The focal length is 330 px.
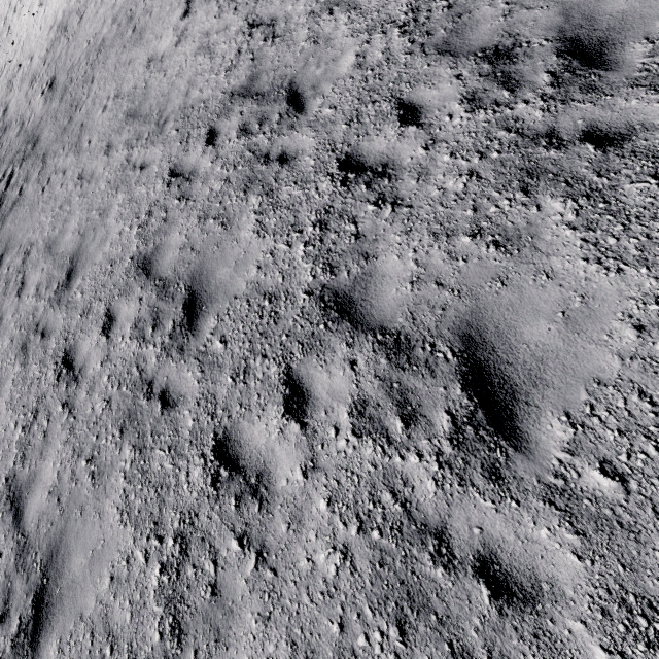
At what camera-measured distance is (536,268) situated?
3.10 metres

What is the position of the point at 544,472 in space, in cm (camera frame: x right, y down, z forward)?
(164, 109, 252)

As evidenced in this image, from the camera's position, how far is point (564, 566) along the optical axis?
7.50 feet

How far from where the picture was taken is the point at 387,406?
3205mm

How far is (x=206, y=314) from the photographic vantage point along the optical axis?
478cm

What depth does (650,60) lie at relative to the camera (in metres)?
3.38

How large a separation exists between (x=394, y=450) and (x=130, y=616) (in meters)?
3.38

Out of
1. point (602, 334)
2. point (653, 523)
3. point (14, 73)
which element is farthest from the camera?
point (14, 73)

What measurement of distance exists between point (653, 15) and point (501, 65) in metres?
1.45

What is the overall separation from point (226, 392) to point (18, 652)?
3928 mm

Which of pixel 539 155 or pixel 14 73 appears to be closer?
pixel 539 155

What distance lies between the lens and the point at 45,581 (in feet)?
13.6

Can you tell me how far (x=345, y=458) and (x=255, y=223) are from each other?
3.68 m

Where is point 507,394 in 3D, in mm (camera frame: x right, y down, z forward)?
(1518, 559, 2816)

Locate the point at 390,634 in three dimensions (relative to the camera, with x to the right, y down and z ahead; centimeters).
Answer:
(47, 236, 255)

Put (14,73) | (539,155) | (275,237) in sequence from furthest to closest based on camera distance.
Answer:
(14,73) → (275,237) → (539,155)

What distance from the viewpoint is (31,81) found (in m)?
14.9

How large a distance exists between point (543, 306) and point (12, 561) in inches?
288

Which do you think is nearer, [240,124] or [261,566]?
[261,566]

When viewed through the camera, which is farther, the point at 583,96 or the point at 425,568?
the point at 583,96

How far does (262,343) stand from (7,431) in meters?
5.35

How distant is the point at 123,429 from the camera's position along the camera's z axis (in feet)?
15.1

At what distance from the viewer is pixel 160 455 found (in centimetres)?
416
